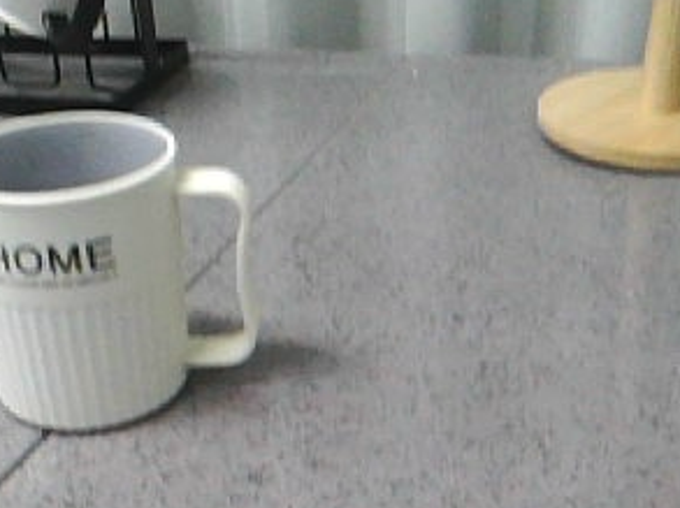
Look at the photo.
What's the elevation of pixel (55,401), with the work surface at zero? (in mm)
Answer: about 16 mm
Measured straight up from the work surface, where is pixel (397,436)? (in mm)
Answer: about 0 mm
